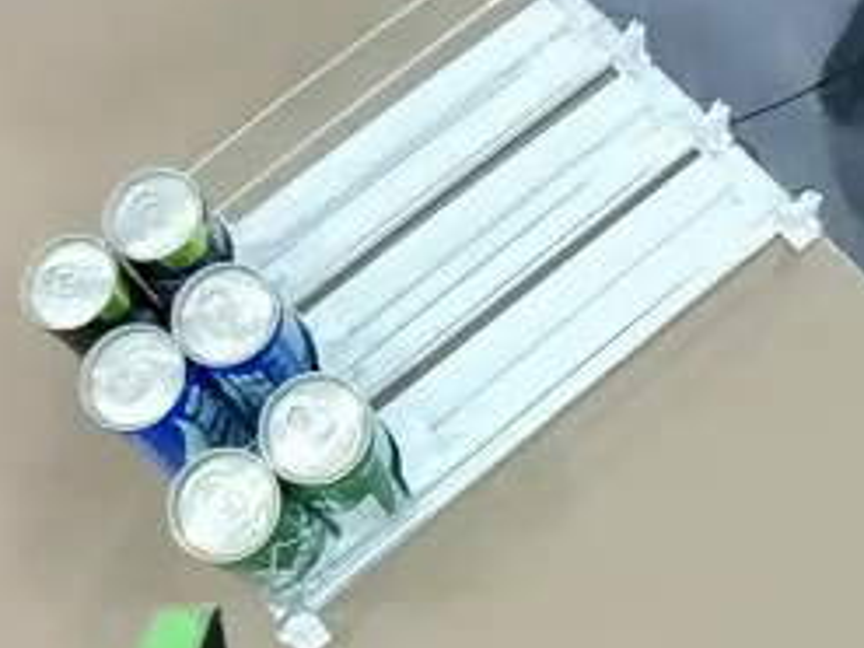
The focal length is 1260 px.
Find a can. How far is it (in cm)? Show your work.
Pixel: (141, 387)
Opposite edges: (125, 434), (195, 370)
Apparent size = √((195 − 125)² + (434 − 370)²) = 95 px
Real size ≈ 4.4 cm
Distance from the camera = focal length × real size / apparent size = 1260 × 4.4 / 95 = 58.4 cm
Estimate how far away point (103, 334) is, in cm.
60.6
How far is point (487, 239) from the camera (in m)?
0.729
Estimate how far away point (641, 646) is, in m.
0.649
